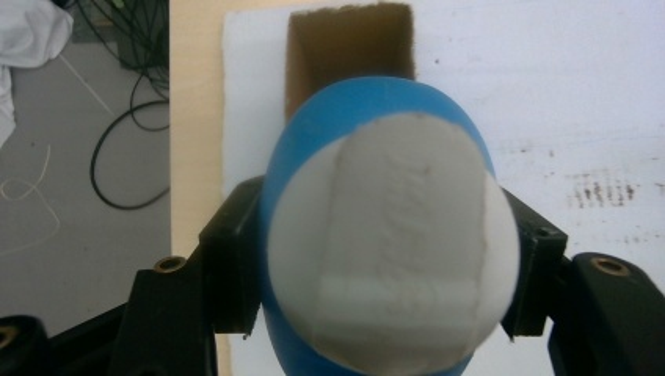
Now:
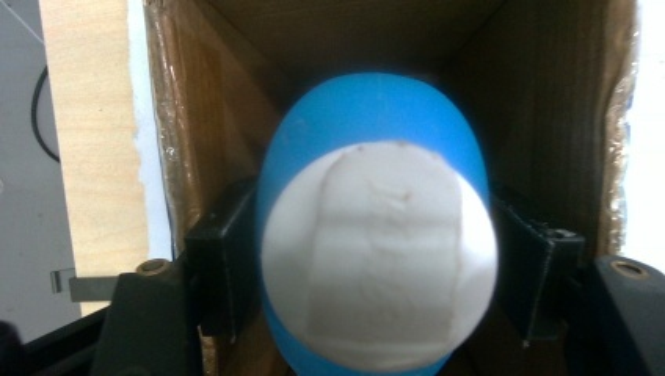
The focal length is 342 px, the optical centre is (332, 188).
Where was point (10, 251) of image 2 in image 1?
[55, 280]
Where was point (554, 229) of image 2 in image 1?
on the gripper
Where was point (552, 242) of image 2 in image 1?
on the gripper
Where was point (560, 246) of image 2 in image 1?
on the gripper
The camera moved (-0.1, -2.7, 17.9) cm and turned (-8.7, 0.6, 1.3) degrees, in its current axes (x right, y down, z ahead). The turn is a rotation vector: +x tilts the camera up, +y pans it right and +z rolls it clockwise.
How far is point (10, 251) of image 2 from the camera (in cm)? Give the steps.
Same point in image 1: (55, 280)
Lens distortion: small
With the camera's turn undone = (55, 280) rotated by (8.7, -0.6, -1.3) degrees = (59, 233)
Shift in x = 59 - 10 = 49 px
Pixels from centre = 59 - 332 = -273 px
Depth = (focal length * move right - pixels from centre * move ahead) / shift = (342 * (-0.1) - (-273) * 17.9) / 49 = (-34.2 - (-4886.7)) / 49 = 4852.5 / 49 = 99.0 cm
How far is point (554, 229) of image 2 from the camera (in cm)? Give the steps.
Same point in image 1: it moves with the camera, so can't triangulate
Depth: about 6.6 cm
